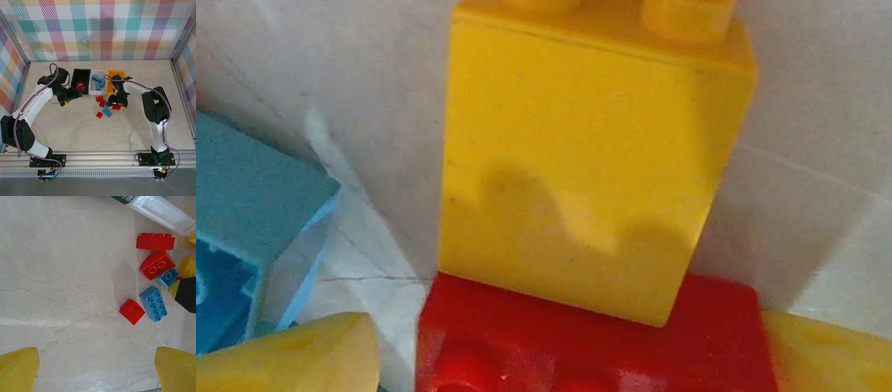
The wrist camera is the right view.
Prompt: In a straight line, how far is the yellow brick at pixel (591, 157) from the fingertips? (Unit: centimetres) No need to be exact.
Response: roughly 4 cm

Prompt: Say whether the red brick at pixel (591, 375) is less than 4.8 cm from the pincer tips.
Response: yes

